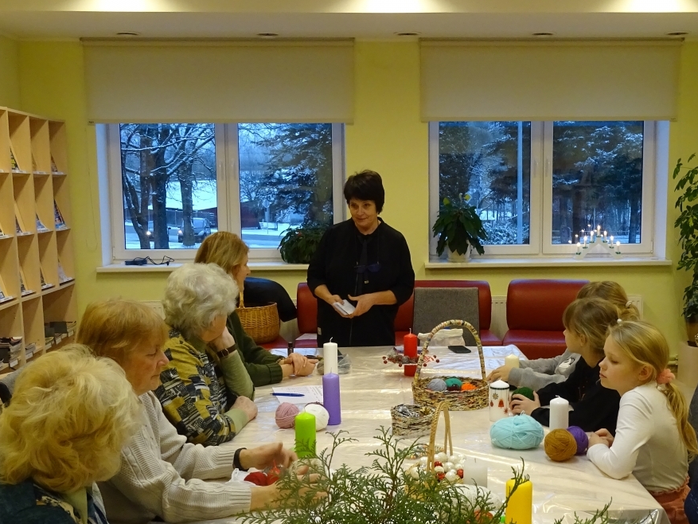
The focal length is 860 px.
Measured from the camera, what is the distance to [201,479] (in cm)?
245

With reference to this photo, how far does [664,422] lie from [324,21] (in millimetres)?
4003

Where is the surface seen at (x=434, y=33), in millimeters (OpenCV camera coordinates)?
(618, -1623, 6208)

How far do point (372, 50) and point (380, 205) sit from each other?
227 cm

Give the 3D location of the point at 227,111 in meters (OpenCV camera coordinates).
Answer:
(-0.88, -1.10, 6.43)

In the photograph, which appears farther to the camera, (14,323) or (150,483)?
(14,323)

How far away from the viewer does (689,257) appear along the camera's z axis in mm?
6225

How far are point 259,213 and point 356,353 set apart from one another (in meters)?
3.00

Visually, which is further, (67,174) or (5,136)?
(67,174)

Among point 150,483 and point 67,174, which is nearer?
point 150,483

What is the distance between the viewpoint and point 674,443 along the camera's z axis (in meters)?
2.36

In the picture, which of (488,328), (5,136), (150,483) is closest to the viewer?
(150,483)

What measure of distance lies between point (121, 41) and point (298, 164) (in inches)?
60.9

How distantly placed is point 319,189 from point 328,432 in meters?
4.17

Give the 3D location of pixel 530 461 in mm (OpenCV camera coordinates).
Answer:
(528, 581, 2451)

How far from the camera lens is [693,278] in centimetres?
621

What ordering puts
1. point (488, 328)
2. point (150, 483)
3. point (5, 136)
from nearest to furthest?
point (150, 483) < point (5, 136) < point (488, 328)

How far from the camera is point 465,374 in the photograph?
3.51m

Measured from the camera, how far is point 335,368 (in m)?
3.32

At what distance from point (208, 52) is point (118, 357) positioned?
181 inches

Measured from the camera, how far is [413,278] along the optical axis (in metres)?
4.54

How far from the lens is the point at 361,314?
4.42 metres

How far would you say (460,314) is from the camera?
4.98 m
